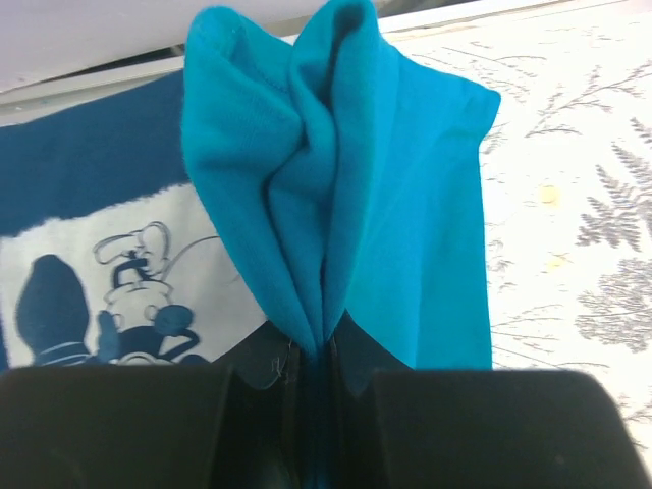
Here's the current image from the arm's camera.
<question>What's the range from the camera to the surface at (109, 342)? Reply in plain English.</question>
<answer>About 9.7 in.</answer>
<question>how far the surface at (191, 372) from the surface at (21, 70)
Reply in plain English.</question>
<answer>I'd say 13.8 in.</answer>
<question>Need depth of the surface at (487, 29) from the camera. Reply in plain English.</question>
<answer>Close to 10.3 in.</answer>
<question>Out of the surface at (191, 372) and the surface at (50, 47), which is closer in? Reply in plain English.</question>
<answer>Going with the surface at (191, 372).</answer>
